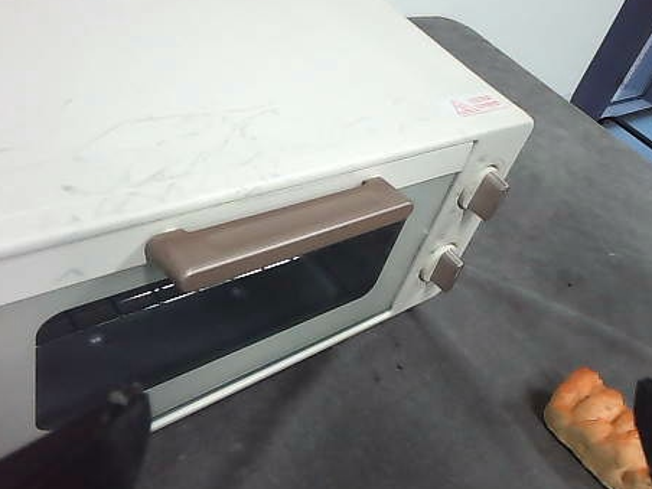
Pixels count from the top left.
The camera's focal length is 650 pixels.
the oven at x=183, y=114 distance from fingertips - 22.9 centimetres
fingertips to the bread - 40.2 centimetres
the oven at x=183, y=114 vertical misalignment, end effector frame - up 2.0 centimetres
